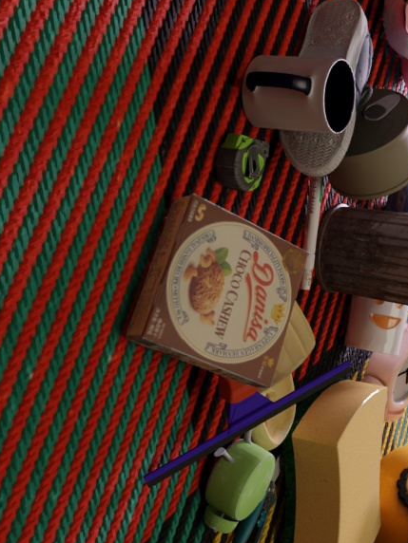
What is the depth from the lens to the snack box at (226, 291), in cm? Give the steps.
Edge pixels: (248, 220), (194, 365)
Real size across the line of sight ≈ 14.8 cm
Size in the image = √((248 − 194)² + (365 − 220)²) = 155 px
Focal length ≈ 870 px
Distance from the camera = focal length × real size / size in the image = 870 × 14.8 / 155 = 83.1 cm
